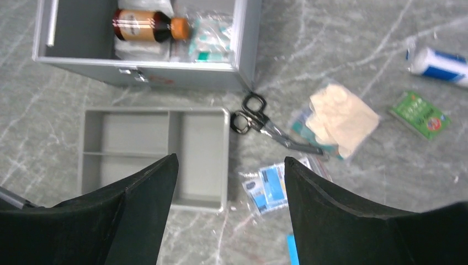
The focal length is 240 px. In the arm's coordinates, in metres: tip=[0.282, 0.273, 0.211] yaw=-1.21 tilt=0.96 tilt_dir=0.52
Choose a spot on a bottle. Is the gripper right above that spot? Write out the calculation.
Bottle: pixel (147, 26)
Where the gripper would land: (265, 153)
Offset right in the image: about -0.155 m
Offset up in the image: about 0.174 m
Image right, in the arm's axes = (cos(yaw), sin(yaw)) = (cos(-1.21), sin(-1.21)) = (0.353, -0.936)
Image up, in the arm's axes = (-sin(yaw), cos(yaw)) = (0.936, 0.353)
Move = offset right * image right + offset up * image up = -0.155 * (0.353, -0.936) + 0.174 * (0.936, 0.353) = (0.108, 0.207) m
Goal = tip + move = (0.282, 0.273) + (0.108, 0.207) = (0.390, 0.480) m
Length of the move = sqrt(0.108^2 + 0.207^2) = 0.233 m
Lined up (within 0.02 m)? 0.233 >= 0.02, so no
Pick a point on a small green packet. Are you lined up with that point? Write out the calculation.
Small green packet: pixel (423, 118)
Where the gripper would land: (265, 153)
Offset right in the image: about 0.196 m
Offset up in the image: about 0.046 m
Image right, in the arm's axes = (cos(yaw), sin(yaw)) = (cos(-1.21), sin(-1.21)) = (0.353, -0.936)
Image up, in the arm's axes = (-sin(yaw), cos(yaw)) = (0.936, 0.353)
Move = offset right * image right + offset up * image up = 0.196 * (0.353, -0.936) + 0.046 * (0.936, 0.353) = (0.112, -0.167) m
Goal = tip + move = (0.282, 0.273) + (0.112, -0.167) = (0.394, 0.106) m
Length of the move = sqrt(0.112^2 + (-0.167)^2) = 0.201 m
Lined up (within 0.02 m)? 0.201 >= 0.02, so no
